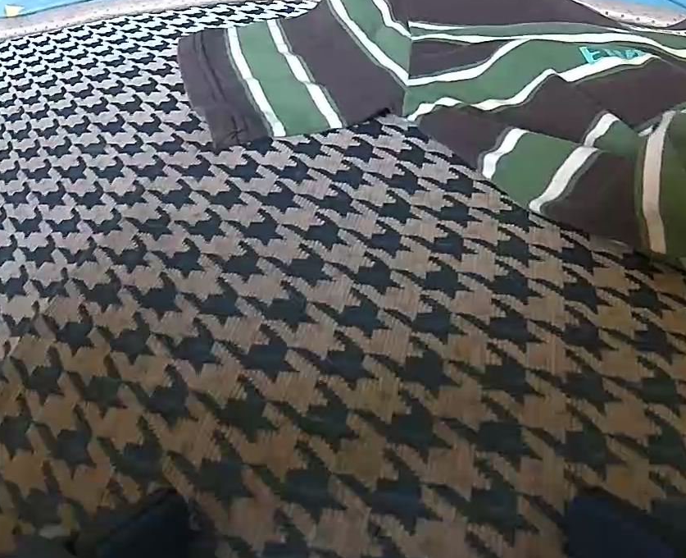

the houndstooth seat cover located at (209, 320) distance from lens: 20.4 cm
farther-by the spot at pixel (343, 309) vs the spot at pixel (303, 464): 4.6 cm
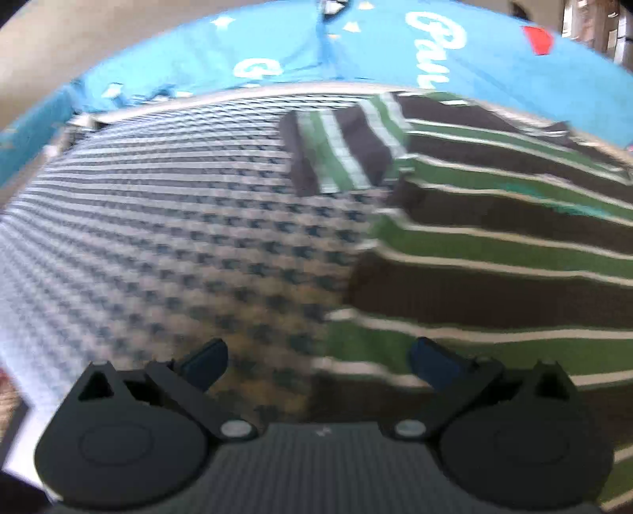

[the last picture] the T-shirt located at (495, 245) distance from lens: 18.5 cm
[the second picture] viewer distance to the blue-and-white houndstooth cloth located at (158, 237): 22.8 cm
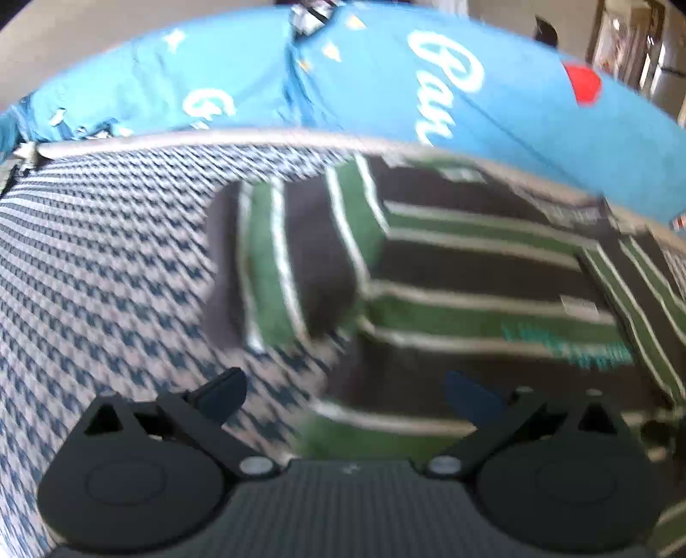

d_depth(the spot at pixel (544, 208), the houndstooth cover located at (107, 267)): 4.7 cm
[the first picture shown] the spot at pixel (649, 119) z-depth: 25.9 cm
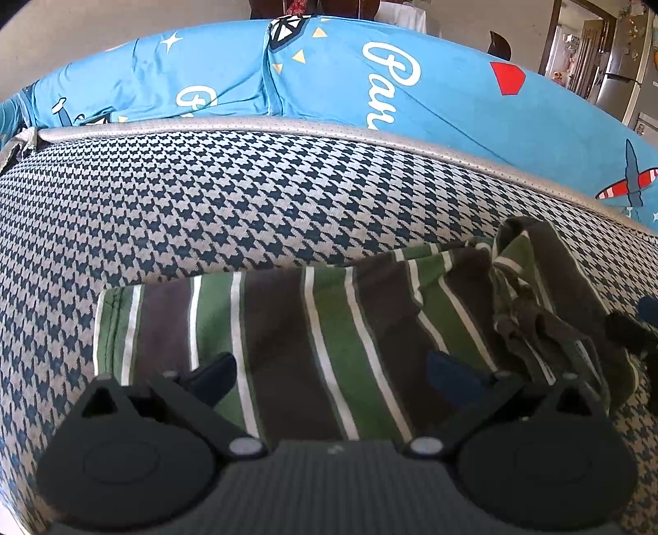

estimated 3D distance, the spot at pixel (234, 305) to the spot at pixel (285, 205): 12.6 cm
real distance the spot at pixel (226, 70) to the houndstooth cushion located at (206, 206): 26.7 cm
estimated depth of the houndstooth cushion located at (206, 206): 26.7 cm
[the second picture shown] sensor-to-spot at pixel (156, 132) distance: 38.3 cm
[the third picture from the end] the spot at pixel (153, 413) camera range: 5.9 cm
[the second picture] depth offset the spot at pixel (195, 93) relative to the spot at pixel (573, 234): 25.8 cm
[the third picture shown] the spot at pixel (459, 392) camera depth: 12.0 cm
